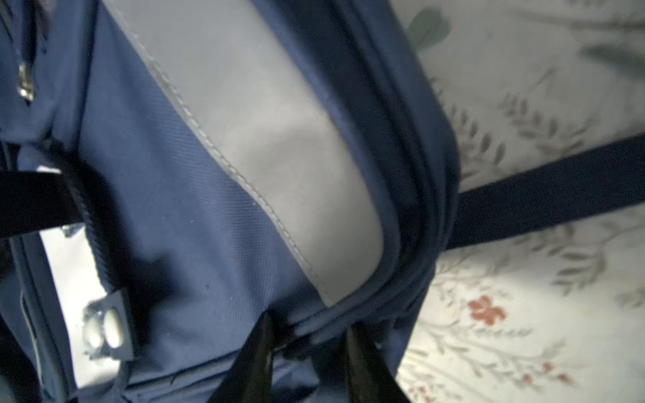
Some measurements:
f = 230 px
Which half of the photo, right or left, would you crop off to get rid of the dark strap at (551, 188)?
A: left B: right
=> B
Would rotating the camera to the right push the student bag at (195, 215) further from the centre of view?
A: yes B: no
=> A
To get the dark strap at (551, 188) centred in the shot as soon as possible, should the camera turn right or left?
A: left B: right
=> B
